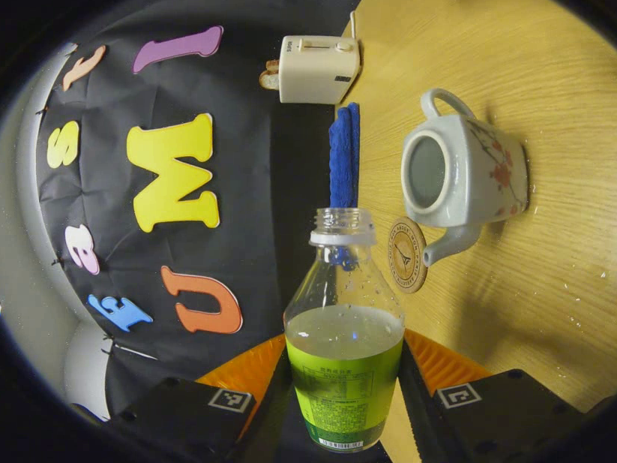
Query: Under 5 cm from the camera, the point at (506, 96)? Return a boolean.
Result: false
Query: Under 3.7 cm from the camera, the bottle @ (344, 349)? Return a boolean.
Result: false
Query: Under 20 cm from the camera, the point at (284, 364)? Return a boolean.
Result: true
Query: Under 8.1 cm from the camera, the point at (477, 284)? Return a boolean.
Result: false
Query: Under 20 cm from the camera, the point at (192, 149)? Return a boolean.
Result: false
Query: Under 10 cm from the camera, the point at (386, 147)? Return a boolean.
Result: false
